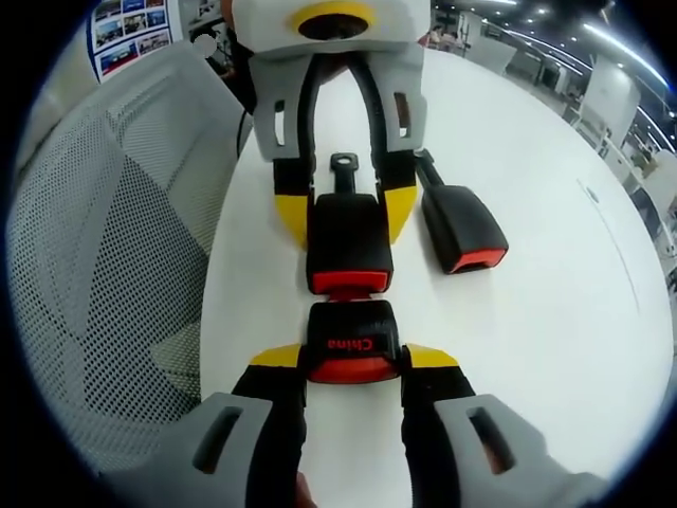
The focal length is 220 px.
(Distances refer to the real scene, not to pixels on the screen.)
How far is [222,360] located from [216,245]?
0.098 m

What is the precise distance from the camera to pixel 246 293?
151 millimetres

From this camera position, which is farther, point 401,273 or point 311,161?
point 401,273

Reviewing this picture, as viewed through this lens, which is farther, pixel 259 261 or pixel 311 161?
pixel 259 261

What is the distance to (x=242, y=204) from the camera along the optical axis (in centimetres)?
19.6

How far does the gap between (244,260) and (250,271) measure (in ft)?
0.037

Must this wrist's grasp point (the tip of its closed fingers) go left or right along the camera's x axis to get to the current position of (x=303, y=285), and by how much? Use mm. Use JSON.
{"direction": "left", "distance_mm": 34}

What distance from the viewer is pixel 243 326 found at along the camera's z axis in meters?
0.138

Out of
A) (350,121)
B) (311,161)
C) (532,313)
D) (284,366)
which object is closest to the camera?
(284,366)

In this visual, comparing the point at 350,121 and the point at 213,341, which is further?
the point at 350,121

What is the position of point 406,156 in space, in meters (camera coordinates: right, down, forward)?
(0.036, -0.058, 0.120)

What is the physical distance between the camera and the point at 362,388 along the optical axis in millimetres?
119

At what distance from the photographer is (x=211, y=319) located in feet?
0.455

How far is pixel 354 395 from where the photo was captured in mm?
117

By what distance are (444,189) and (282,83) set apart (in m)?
0.145

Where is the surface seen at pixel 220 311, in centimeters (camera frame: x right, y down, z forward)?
(-9.1, 4.2, 14.2)

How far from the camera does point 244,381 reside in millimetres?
71

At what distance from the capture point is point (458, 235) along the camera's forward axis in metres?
0.142

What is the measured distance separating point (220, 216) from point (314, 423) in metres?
0.190

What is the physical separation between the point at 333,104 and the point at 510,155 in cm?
29.6

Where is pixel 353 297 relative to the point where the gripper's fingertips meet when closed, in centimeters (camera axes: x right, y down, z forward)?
(0.1, -3.5, 1.0)

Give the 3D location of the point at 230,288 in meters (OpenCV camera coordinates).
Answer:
(-0.087, 0.026, 0.152)

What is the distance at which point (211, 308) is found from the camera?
143mm

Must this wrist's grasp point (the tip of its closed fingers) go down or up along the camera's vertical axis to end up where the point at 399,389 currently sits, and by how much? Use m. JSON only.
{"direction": "down", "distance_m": 0.023}

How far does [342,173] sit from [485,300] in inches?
6.62

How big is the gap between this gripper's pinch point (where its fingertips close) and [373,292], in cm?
4.3

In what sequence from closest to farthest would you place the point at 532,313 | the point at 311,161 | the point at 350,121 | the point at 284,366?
the point at 284,366
the point at 311,161
the point at 532,313
the point at 350,121
